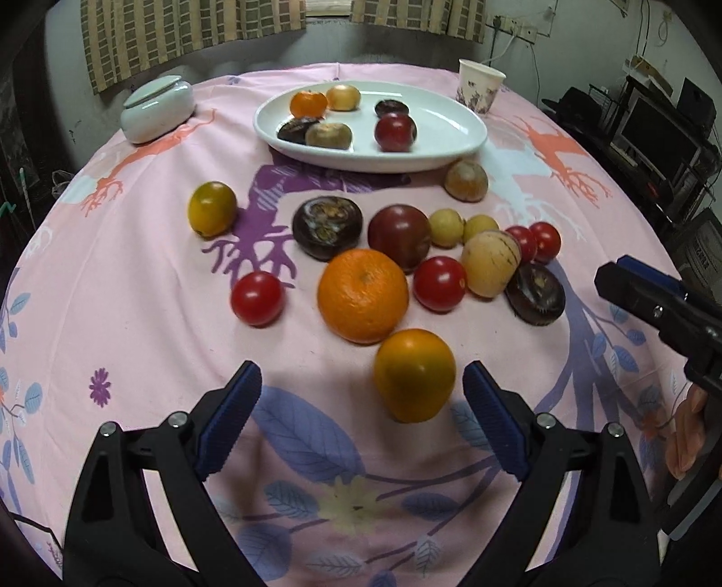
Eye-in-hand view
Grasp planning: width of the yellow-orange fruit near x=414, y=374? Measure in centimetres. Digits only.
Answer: 3.6
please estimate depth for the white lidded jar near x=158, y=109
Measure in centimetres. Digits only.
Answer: 26.5
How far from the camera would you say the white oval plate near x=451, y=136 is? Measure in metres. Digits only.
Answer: 0.276
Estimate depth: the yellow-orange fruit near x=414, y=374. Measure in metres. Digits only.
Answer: 0.108
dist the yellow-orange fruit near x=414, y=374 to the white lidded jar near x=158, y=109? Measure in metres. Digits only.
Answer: 0.469
